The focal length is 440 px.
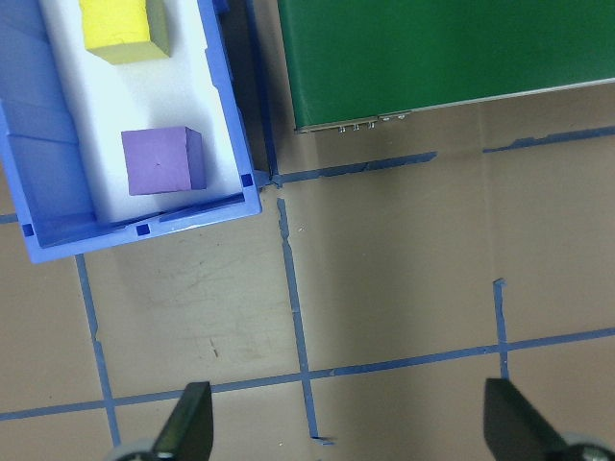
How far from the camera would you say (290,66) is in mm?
430

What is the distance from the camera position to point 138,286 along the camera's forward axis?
52.5 cm

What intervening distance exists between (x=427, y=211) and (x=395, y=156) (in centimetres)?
7.4

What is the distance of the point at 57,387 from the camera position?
542mm

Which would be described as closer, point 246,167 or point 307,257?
point 246,167

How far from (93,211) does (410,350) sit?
15.46 inches

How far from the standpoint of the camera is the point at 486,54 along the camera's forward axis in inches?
16.61

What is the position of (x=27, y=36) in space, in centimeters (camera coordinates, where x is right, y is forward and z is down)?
(-27.2, 42.4, -18.6)

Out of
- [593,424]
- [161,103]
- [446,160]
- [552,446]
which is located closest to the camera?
[552,446]

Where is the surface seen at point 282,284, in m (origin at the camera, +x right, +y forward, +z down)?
(-0.034, 0.524, 0.063)

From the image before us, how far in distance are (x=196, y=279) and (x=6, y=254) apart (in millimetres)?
225

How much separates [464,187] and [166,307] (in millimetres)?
375

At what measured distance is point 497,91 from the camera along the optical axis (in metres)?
0.425

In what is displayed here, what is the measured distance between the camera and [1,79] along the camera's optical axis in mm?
374

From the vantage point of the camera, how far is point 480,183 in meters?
0.508

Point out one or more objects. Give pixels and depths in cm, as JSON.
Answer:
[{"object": "purple block", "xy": [161, 159], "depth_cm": 41.1}, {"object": "yellow block", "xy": [120, 27], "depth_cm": 40.0}, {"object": "bin", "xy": [38, 183], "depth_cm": 39.4}]

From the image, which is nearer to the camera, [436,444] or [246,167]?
[246,167]

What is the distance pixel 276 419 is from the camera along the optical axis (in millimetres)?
546
